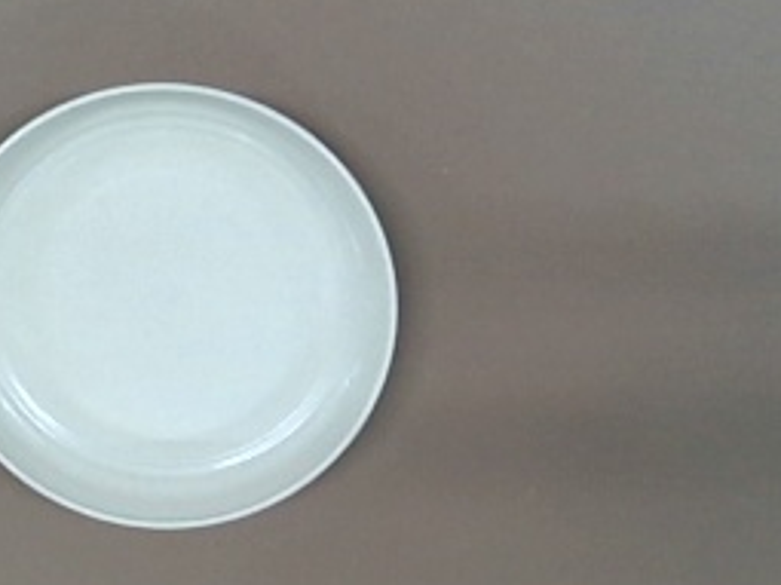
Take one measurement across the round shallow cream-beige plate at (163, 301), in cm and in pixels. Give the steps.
Real size ≈ 19.8 cm
Edges: (165, 87), (165, 528)
Size in pixels = 528 - 87 = 441 px
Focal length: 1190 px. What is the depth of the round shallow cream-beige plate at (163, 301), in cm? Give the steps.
Depth = focal length · real size / size in pixels = 1190 · 19.8 / 441 = 53.4 cm
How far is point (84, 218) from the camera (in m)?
0.512
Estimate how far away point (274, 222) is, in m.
0.514
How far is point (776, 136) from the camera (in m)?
0.516
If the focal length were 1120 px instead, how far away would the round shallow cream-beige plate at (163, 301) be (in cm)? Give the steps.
Depth = focal length · real size / size in pixels = 1120 · 19.8 / 441 = 50.3 cm
